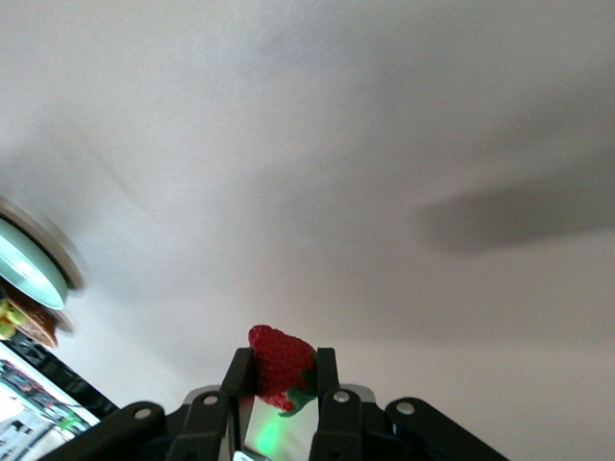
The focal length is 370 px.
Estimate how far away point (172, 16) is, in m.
0.200
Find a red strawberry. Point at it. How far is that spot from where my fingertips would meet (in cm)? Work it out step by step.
Where the fingertips would meet: at (285, 367), depth ≈ 16.4 cm
Red strawberry: at (284, 357), depth ≈ 15.1 cm
Forward = object depth - fingertip depth = 15.1 - 16.4 = -1.3 cm
Right of the fingertips ≈ 0.1 cm
Down from the fingertips ≈ -0.8 cm
Straight-line distance = sqrt(forward^2 + right^2 + down^2) = sqrt((-1.3)^2 + 0.1^2 + (-0.8)^2) = 1.5 cm
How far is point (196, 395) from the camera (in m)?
0.119
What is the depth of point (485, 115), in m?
0.162
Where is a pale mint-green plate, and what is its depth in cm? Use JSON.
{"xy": [26, 278], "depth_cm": 60.5}
